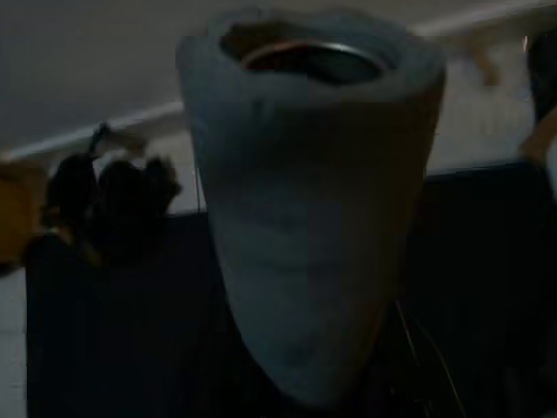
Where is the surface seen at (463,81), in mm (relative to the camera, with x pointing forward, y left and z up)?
(669, -295, 204)

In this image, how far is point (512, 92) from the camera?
2.122 feet

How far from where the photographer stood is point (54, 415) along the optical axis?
2.841ft

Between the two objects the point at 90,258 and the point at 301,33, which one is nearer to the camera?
the point at 301,33

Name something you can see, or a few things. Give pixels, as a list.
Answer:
- grey tube (304,196)

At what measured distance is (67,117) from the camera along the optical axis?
29.86 inches

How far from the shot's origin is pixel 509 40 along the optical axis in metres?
0.64

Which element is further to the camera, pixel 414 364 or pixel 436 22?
pixel 436 22

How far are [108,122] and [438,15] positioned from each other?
0.59 metres

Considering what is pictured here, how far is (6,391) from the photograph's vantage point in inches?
36.30

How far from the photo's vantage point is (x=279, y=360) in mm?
60

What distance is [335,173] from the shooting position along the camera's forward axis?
0.166 ft

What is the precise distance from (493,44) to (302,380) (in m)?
0.72

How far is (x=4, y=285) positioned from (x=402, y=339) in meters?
1.14

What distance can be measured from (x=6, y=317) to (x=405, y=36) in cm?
114.0

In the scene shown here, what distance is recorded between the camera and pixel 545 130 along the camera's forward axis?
615mm

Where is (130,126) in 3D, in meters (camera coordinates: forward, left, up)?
(0.799, 0.281, 0.157)
